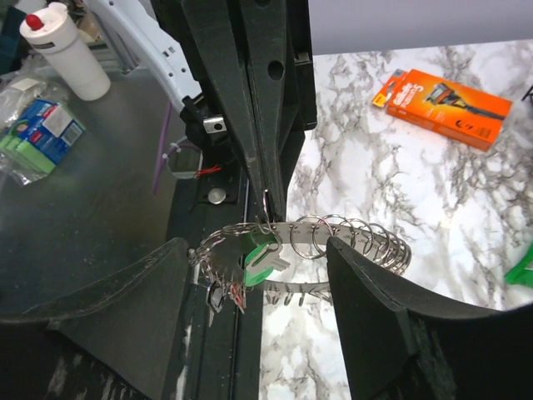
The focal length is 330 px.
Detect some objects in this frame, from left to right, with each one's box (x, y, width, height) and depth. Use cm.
- blue and green package: [0, 99, 84, 74]; 58.7 cm
- clear plastic bag: [0, 72, 69, 114]; 64.2 cm
- white bottle: [20, 2, 91, 99]; 56.4 cm
- green plastic object: [244, 241, 31, 46]; 20.0 cm
- orange box: [386, 69, 126, 82]; 53.3 cm

